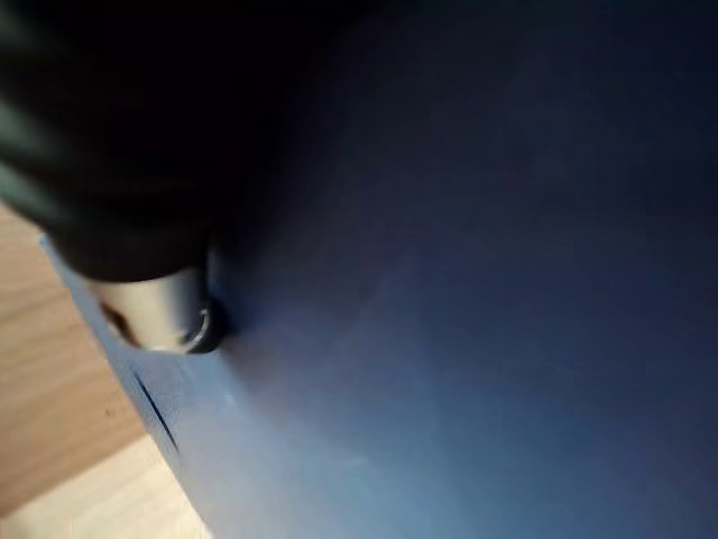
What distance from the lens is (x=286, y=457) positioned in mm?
105

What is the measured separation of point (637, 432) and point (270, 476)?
10.6 cm

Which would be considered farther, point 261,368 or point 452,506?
point 261,368

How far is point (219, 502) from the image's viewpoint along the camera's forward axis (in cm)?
16.6

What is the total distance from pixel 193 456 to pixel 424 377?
14.7cm

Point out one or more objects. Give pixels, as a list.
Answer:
- blue folder [471, 282]
- cabinet shelf [46, 370]

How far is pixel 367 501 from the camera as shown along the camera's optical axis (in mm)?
86

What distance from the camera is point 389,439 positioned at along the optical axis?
72 mm

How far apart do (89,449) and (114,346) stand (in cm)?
33.3

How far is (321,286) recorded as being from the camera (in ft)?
0.223

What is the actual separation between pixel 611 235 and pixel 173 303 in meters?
0.076

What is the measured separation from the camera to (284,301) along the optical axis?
7.7 centimetres

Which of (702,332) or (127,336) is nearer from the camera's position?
(702,332)

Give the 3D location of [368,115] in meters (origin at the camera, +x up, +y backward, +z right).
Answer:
(0.023, -0.048, 0.004)

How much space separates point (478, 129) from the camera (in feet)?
0.134

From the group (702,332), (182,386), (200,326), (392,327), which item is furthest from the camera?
(182,386)

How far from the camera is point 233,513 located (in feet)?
0.518

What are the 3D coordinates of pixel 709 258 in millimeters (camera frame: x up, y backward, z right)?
(3, -33, 35)
